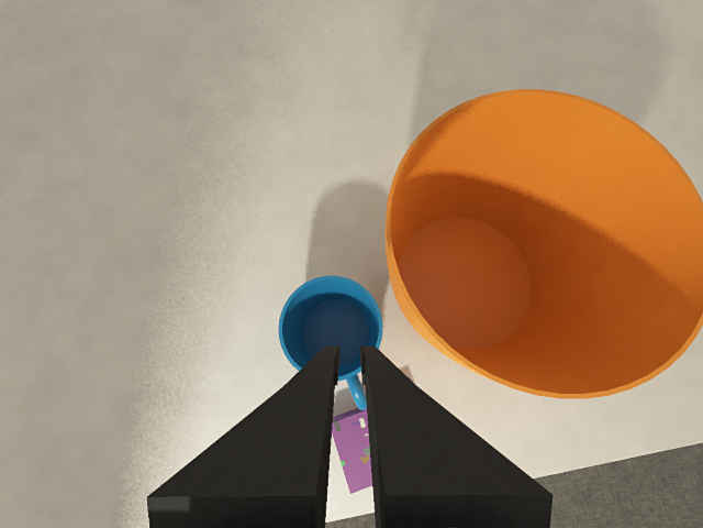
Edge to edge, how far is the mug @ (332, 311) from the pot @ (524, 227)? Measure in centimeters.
1.6 cm
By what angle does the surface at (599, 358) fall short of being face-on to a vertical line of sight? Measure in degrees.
83°
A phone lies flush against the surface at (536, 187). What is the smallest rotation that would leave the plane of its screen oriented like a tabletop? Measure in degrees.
81°
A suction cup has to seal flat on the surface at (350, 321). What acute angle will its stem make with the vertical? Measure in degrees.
0°
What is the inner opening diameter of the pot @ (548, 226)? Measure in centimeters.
20.0 cm
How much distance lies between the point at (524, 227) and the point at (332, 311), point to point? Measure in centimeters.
22.7 cm
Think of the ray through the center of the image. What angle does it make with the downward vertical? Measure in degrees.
14°
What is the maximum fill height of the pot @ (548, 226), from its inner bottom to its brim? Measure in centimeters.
17.3 cm
